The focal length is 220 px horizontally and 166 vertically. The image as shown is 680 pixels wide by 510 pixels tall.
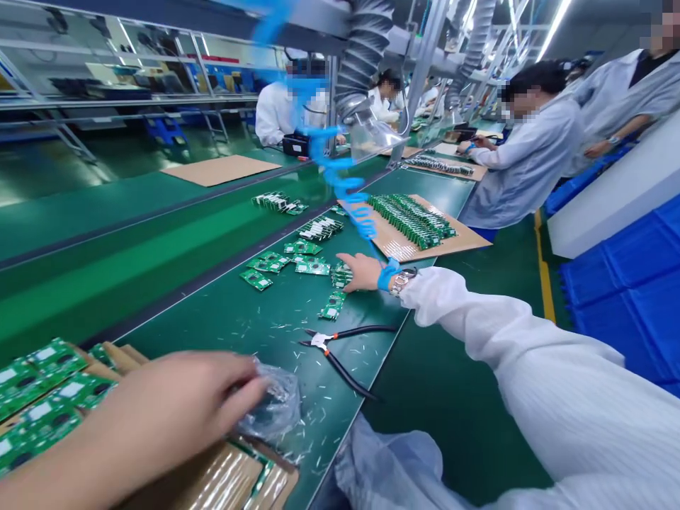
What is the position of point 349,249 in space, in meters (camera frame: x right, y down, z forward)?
(0.023, -0.019, 0.551)

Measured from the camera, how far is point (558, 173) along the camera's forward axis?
1426 mm

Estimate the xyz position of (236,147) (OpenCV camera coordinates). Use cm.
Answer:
(-207.9, -284.8, 449.7)

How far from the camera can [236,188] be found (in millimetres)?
782

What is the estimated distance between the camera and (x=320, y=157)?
1.14m

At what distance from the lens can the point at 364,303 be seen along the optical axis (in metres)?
0.43

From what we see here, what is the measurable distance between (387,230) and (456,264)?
1.18 meters

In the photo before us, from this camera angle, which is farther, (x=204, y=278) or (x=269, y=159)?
(x=269, y=159)

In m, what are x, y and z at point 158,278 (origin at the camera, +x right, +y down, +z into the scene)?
(-0.353, 0.061, 0.436)

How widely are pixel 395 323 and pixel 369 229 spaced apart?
334 millimetres

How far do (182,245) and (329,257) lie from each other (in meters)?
0.34

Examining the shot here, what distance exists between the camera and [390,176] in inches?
56.01

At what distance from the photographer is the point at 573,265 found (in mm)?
1766

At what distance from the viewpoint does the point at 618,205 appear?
161.9 cm

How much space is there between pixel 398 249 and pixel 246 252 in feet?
1.17

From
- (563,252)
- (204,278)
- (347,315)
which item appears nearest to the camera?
(347,315)

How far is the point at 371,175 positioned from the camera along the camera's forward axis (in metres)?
1.32

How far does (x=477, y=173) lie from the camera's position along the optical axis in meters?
1.07

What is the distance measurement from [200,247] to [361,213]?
0.43m

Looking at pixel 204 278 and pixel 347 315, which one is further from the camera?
pixel 204 278

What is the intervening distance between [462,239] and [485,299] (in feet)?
1.22

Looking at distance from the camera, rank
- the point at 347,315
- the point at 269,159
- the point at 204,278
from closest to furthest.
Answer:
1. the point at 347,315
2. the point at 204,278
3. the point at 269,159
